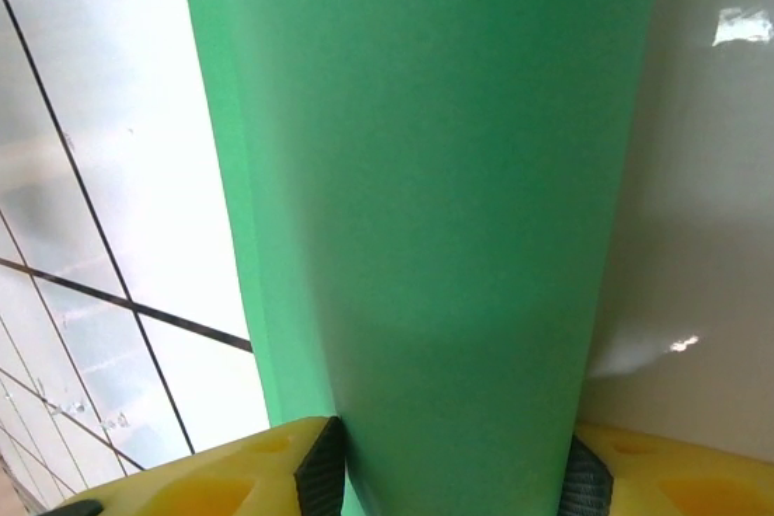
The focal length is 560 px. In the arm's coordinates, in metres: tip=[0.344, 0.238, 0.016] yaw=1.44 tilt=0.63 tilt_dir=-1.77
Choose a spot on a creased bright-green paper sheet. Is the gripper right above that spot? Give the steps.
Creased bright-green paper sheet: at (419, 59)
Spot straight below the gripper: (454, 441)
Gap right in the picture ≈ 0.007 m, ignoring height (the point only appears left of the landing spot because of the viewpoint)
Gap up in the picture ≈ 0.063 m
Picture right, in the arm's axes = (cos(yaw), sin(yaw)) = (cos(1.44), sin(1.44)) = (0.130, 0.991)
Picture up, in the arm's axes = (-sin(yaw), cos(yaw)) = (-0.991, 0.130)
Move = gap right × picture right + gap up × picture up = 0.007 × (0.130, 0.991) + 0.063 × (-0.991, 0.130) = (-0.062, 0.015) m
Target = tip + move = (0.344, 0.238) + (-0.062, 0.015) = (0.282, 0.253) m
Length of the move = √((-0.062)² + 0.015²) = 0.064 m
Lined up (within 0.02 m)? 0.064 ≥ 0.02, so no
